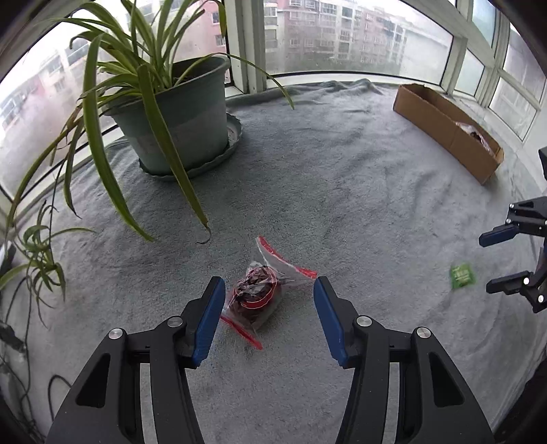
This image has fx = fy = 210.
Could you estimate how far the red-trimmed bag at (260, 295) is from the camera?
[A] 90 millimeters
[B] 129 millimeters
=> B
How far off is the surface at (379, 337) from whoever took this picture?
[A] 64 millimeters
[B] 31 millimeters
=> A
please estimate depth for the surface at (331, 165)
[A] 235 millimeters
[B] 150 millimeters
=> A
Would you say the surface at (280, 143) or the surface at (148, 203) is farther from the camera?
[A] the surface at (148, 203)
[B] the surface at (280, 143)
=> B
Tell me if the surface at (424, 168) is nearer to the camera than 200 millimeters.
[A] Yes
[B] No
=> B
How distant is the surface at (231, 78) from the red-trimmed bag at (260, 295)?
[A] 166 millimeters
[B] 254 millimeters
[C] 108 millimeters
[D] 389 millimeters
=> D
How far back from the lens is the surface at (231, 78)?
[A] 325 millimeters
[B] 1086 millimeters
[C] 178 millimeters
[D] 594 millimeters
=> A
